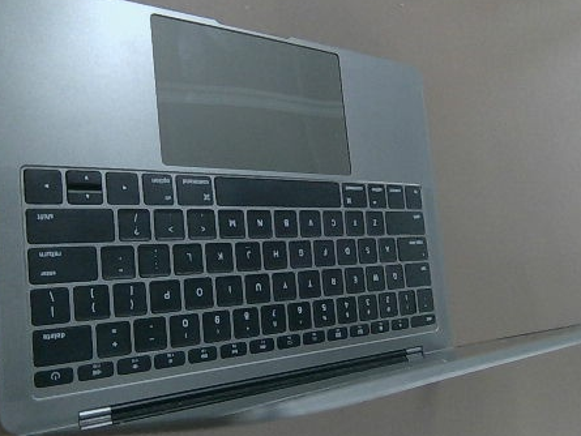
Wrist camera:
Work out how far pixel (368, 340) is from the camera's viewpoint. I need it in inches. Close to 15.5 inches.
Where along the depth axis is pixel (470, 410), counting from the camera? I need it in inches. About 17.9 inches.
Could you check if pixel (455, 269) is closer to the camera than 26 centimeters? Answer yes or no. No.
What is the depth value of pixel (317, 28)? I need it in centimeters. 42.2 centimeters.
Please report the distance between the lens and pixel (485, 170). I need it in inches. Its depth is about 20.2 inches.
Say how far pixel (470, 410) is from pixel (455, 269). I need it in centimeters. Close to 10.7 centimeters.
